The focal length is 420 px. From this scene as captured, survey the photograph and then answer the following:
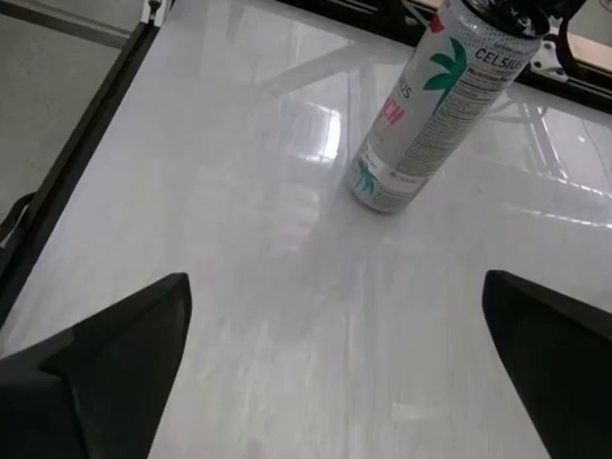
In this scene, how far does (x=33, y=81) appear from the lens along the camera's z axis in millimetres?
1246

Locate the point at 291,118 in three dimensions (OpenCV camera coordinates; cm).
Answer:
(-1.3, -9.7, 36.9)

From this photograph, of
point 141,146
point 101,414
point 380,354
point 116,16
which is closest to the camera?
point 101,414

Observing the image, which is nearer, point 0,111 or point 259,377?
point 259,377

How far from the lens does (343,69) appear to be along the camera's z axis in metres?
0.432

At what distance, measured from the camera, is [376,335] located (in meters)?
0.276

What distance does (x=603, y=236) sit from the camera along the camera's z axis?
1.317 feet

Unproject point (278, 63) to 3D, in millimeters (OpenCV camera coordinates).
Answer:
(-27, -160, 409)

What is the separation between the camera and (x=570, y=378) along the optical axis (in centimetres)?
7.7

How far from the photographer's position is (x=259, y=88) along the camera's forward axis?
1.246 feet

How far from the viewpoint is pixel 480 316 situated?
309mm

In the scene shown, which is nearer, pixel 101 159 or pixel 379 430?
pixel 379 430

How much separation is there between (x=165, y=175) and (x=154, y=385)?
0.232m

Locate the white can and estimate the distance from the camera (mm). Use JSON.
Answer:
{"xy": [429, 104], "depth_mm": 246}

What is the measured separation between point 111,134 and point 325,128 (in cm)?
17.4

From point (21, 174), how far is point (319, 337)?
44.03 inches

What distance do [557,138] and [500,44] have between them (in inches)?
12.81

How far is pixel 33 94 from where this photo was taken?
1221 mm
